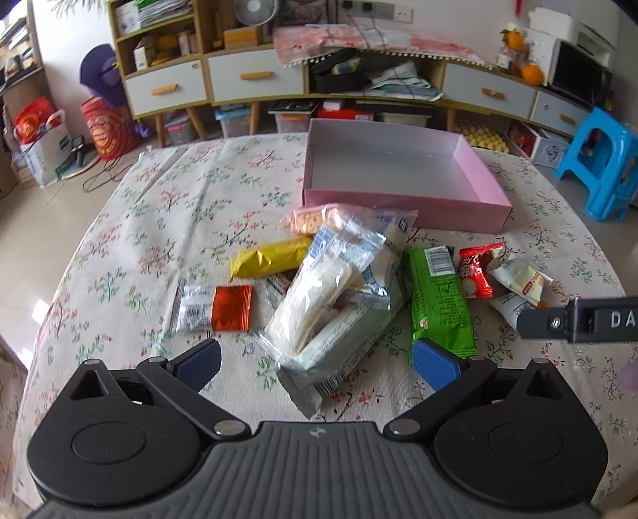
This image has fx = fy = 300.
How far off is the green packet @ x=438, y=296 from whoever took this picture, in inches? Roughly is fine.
9 inches
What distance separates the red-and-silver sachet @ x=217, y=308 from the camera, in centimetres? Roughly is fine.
25 centimetres
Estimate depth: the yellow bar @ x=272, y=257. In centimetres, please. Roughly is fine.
25 centimetres
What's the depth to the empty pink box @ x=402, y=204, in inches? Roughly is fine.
12 inches
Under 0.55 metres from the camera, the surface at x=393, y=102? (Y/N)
N
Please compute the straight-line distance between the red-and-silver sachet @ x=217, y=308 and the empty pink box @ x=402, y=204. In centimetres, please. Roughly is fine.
21 centimetres
